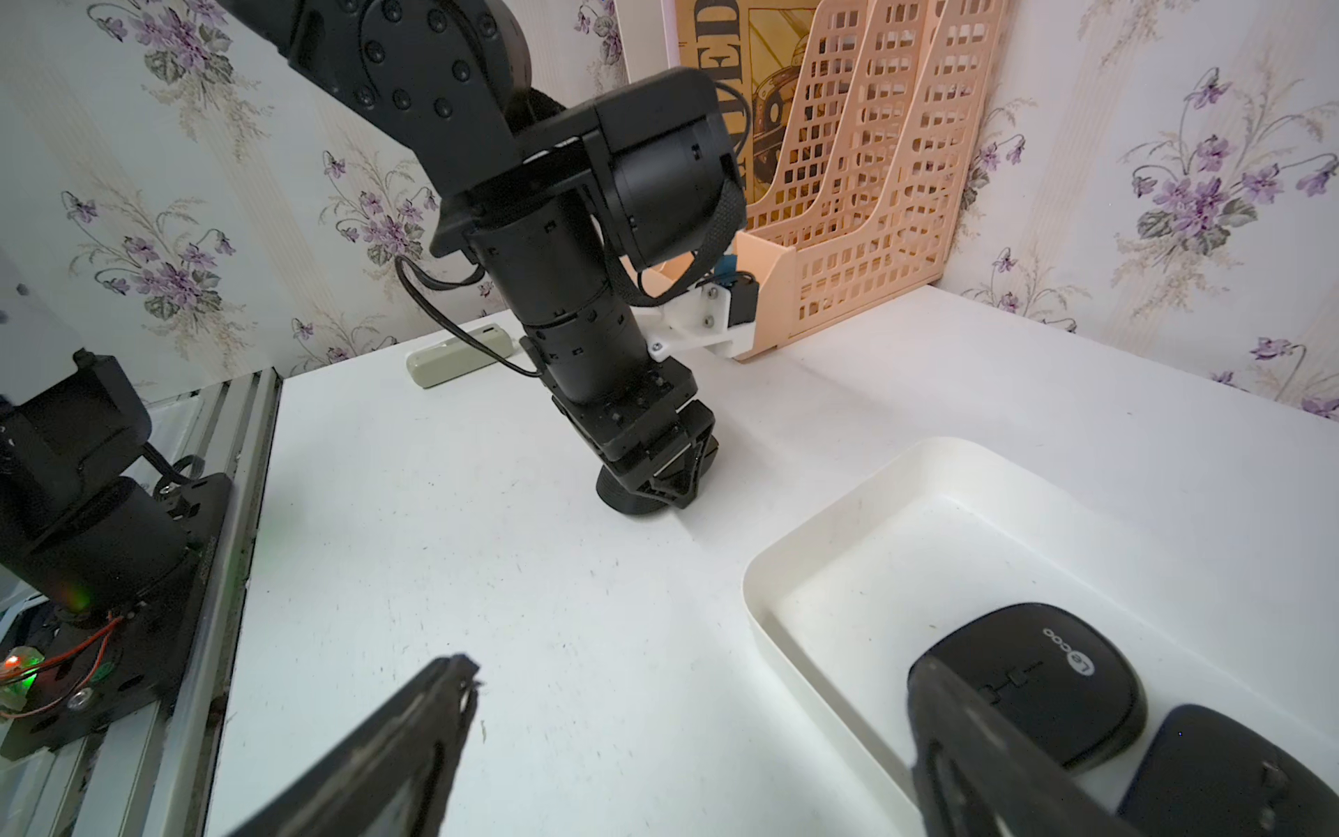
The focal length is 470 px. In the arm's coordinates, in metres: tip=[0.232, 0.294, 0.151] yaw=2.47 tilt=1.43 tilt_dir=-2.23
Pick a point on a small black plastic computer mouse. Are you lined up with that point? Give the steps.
Small black plastic computer mouse: at (1034, 658)
Where the gripper would land if lowered vertically: below the picture
Offset right in the picture ~ 0.150 m
Offset up in the picture ~ 0.067 m
Picture right, in the arm's axes = (cos(yaw), sin(yaw)) = (cos(2.47), sin(2.47)) = (-0.783, 0.622)
Picture up, in the arm's axes = (-sin(yaw), cos(yaw)) = (-0.622, -0.783)
Move = offset right * picture right + offset up * picture up = 0.150 * (-0.783, 0.622) + 0.067 * (-0.622, -0.783) = (-0.159, 0.041) m
Goal = tip + move = (0.232, 0.294) + (-0.159, 0.041) = (0.073, 0.335) m
Distance to move = sqrt((-0.159)**2 + 0.041**2) = 0.164 m
Lined up (within 0.02 m)? 0.164 >= 0.02, so no
